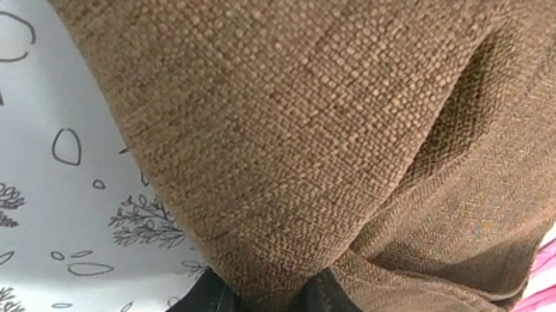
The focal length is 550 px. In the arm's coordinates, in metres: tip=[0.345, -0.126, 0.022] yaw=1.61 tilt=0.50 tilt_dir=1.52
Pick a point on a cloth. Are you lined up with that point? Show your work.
Cloth: at (368, 63)
Where the gripper would land: (261, 246)
Gap right in the picture: about 0.010 m
Gap up in the picture: about 0.075 m
Picture right, in the arm's axes = (cos(yaw), sin(yaw)) = (cos(1.61), sin(1.61)) = (-0.039, 0.999)
Picture up, in the arm's axes = (-sin(yaw), cos(yaw)) = (-0.999, -0.039)
Move = gap right * picture right + gap up * picture up = 0.010 * (-0.039, 0.999) + 0.075 * (-0.999, -0.039) = (-0.075, 0.007) m
Target = tip + move = (0.345, -0.126) + (-0.075, 0.007) = (0.270, -0.119) m
Length of the move = sqrt((-0.075)^2 + 0.007^2) = 0.075 m
Lined up (within 0.02 m)? 0.075 >= 0.02, so no
